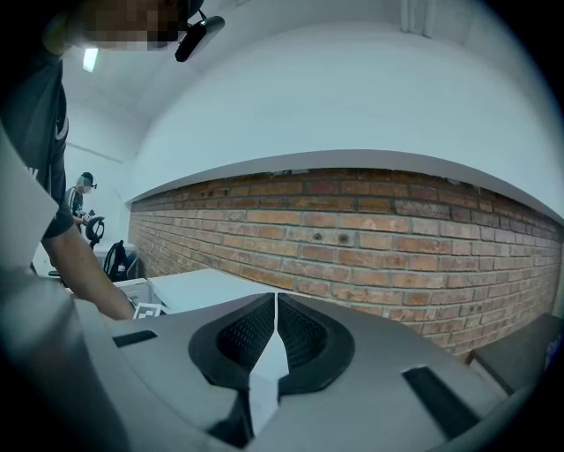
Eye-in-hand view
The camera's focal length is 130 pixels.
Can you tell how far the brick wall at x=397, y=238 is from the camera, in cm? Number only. 35.5
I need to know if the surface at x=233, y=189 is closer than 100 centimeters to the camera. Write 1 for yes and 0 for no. 1
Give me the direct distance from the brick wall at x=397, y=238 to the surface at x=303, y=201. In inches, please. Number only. 13.8
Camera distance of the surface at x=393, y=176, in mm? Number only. 372
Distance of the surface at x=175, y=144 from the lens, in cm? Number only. 68.8
